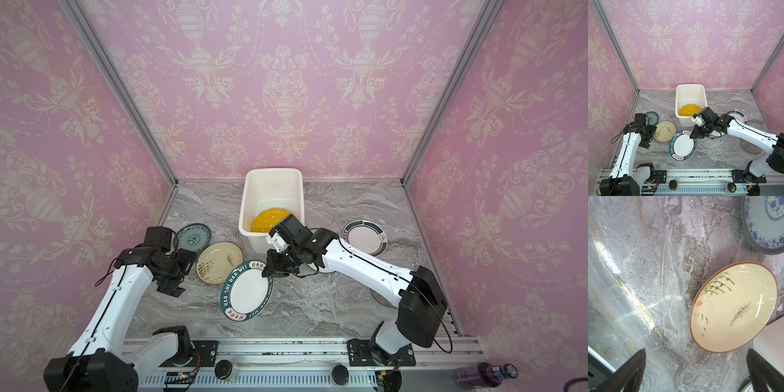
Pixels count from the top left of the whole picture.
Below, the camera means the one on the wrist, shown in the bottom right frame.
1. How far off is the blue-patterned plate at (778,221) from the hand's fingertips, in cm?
23.2cm
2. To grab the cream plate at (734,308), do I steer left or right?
right
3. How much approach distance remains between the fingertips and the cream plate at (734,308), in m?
0.129m
